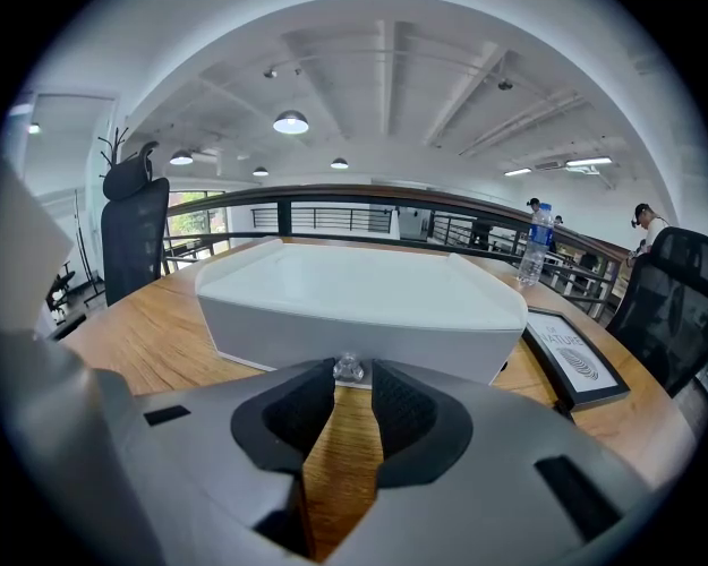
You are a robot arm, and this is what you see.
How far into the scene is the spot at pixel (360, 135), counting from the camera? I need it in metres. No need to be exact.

Roughly 4.4 m.

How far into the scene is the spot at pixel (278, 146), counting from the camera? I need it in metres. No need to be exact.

Roughly 4.6 m.

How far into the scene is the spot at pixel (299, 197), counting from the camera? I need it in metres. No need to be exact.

Roughly 0.7 m.

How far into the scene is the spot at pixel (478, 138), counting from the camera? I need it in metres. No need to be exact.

Roughly 3.1 m.

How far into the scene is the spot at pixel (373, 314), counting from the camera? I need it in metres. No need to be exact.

Roughly 0.1 m.

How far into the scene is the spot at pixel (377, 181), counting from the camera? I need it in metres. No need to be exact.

Roughly 5.3 m.

